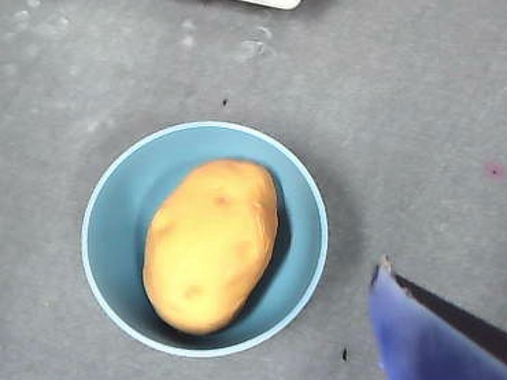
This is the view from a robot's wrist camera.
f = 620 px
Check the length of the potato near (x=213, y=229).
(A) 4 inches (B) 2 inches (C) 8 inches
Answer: (A)
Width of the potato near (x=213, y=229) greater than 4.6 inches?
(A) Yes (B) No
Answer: (B)
